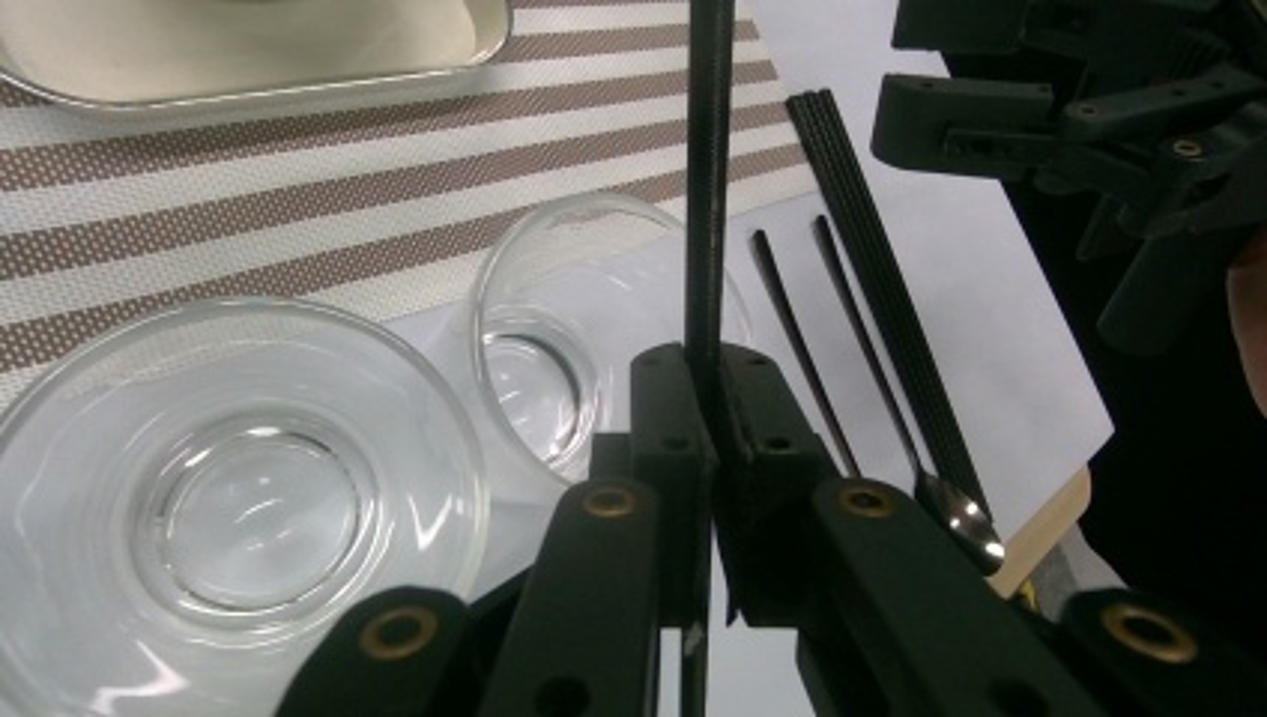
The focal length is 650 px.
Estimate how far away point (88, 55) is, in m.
0.177
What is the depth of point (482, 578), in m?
0.201
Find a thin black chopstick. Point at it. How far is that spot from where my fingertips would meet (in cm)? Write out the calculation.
Where the fingertips would meet: at (690, 402), depth ≈ 11.4 cm
Thin black chopstick: at (811, 109), depth ≈ 32.9 cm
Ahead = object depth − fingertip depth = 32.9 − 11.4 = 21.5 cm
Right of the fingertips ≈ 8.0 cm
Down from the fingertips ≈ -13.5 cm
Distance = √(ahead² + right² + down²) = √(21.5² + 8.0² + (-13.5)²) = 26.6 cm
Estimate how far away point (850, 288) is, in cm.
31.8
